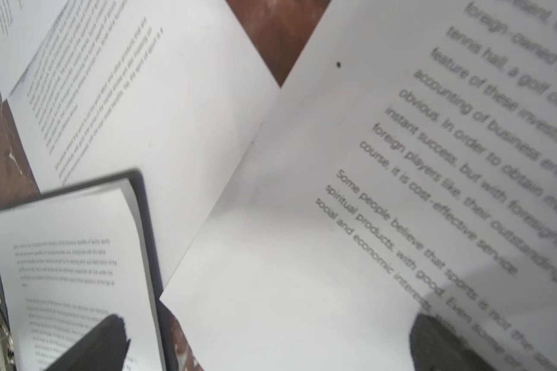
[request] Suppose a half-photo thumbnail must exclude the metal clip seen at 0,340. Which half, left or right, should it show?
[reply] right
[request] To centre the metal clip seen at 0,340 in a zoomed-in view, which direction should the view window pan, right or left?
[reply] left
